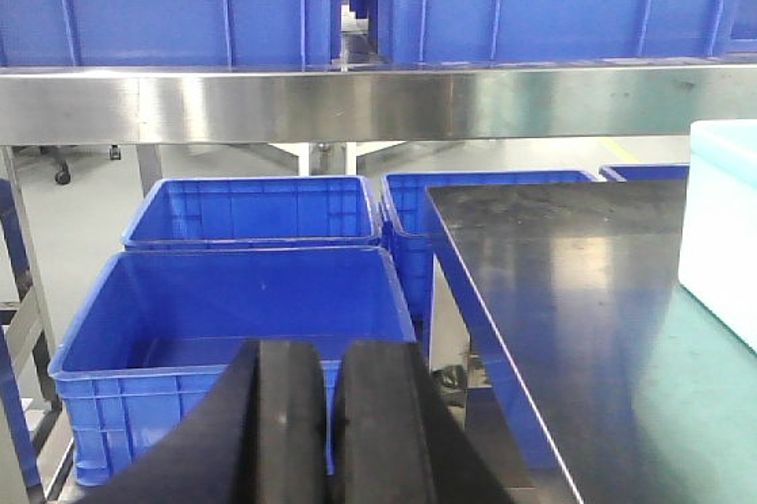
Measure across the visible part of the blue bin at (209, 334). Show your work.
Real size ≈ 46.4 cm
Edge pixels: (57, 387), (394, 271)
Size in the image = √((394 − 57)² + (387 − 271)²) = 356 px
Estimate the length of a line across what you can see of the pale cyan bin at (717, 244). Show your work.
Real size ≈ 11.3 cm
Edge pixels: (717, 122), (717, 316)
Size in the image = 316 − 122 = 194 px
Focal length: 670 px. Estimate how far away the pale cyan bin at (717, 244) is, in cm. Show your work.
Distance from the camera = focal length × real size ÷ size in the image = 670 × 11.3 ÷ 194 = 39.0 cm
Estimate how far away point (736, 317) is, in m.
0.377
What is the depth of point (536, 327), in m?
0.391
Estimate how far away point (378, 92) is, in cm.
56.7
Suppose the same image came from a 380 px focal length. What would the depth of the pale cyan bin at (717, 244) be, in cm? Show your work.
Distance from the camera = focal length × real size ÷ size in the image = 380 × 11.3 ÷ 194 = 22.1 cm
